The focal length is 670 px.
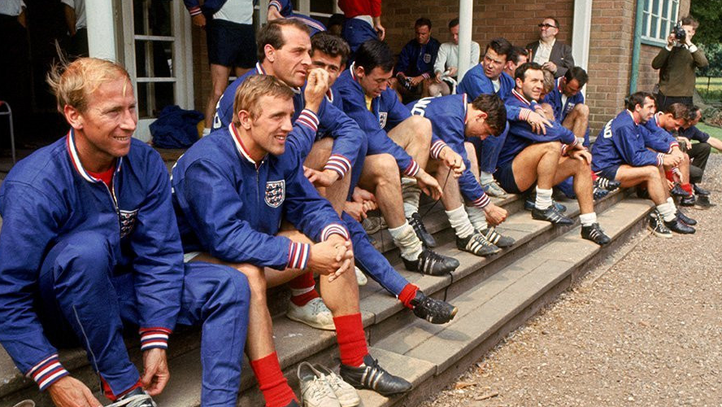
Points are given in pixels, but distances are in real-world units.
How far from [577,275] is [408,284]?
2.09 metres

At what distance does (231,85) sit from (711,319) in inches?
125

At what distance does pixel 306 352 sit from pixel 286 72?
132cm

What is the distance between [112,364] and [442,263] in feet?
6.80

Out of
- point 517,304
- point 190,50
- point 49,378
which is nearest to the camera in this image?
point 49,378

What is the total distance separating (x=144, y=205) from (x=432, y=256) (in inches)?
74.9

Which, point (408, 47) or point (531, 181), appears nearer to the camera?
point (531, 181)

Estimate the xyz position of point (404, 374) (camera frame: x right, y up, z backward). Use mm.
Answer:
(178, -700, -2750)

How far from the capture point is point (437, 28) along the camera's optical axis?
9387 mm

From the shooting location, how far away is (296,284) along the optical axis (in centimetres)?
283

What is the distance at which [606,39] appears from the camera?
8.87 m

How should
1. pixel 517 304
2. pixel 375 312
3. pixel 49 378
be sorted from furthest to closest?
1. pixel 517 304
2. pixel 375 312
3. pixel 49 378

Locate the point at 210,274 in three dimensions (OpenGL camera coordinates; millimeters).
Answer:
(-480, -227, -2127)

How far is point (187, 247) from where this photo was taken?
243 cm

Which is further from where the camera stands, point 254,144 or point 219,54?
point 219,54

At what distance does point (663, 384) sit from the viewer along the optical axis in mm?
3175

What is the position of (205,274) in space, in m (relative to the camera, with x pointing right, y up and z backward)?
(-0.50, -0.23, -2.14)

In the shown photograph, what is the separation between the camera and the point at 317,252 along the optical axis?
2338mm

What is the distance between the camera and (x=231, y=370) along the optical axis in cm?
204

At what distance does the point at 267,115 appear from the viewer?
7.66 ft

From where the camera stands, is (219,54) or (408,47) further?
(408,47)

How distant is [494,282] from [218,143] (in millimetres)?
2323

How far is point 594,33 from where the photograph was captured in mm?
8902
